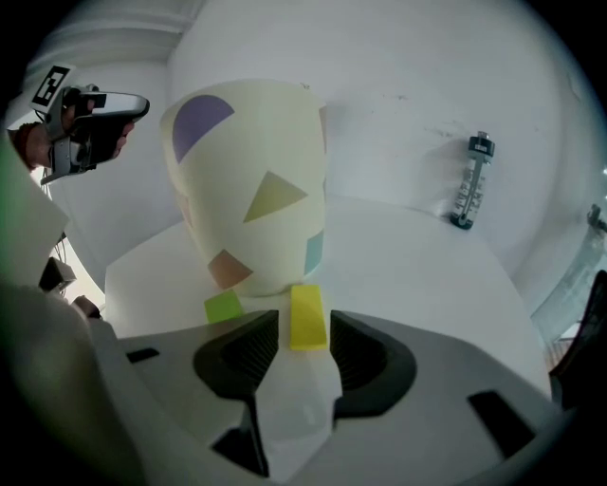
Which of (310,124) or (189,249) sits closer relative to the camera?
(310,124)

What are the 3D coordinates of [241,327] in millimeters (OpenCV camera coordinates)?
(-34, 46, 67)

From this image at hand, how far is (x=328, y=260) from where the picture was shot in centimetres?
20.0

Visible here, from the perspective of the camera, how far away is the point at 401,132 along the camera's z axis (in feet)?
0.930

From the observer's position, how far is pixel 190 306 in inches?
5.59

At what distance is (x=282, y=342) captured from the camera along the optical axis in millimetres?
111

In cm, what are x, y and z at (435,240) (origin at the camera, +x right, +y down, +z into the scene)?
(26.8, -0.2, 23.1)

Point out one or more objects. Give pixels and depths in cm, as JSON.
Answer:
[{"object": "yellow block", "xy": [306, 317], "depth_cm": 11.6}, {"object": "green block", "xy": [224, 307], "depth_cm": 10.6}]

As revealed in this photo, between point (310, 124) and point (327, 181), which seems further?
point (327, 181)

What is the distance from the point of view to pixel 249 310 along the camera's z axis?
13.9 cm

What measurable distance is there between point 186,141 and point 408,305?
249mm

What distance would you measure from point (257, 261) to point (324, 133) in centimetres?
13.4

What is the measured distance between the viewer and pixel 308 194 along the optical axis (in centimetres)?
11.9

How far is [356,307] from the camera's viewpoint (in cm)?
13.8

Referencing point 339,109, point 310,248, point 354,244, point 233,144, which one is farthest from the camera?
point 339,109

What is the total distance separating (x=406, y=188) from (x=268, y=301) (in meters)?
0.451

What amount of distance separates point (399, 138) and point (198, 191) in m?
0.463

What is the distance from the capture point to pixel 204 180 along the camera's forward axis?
8.2cm
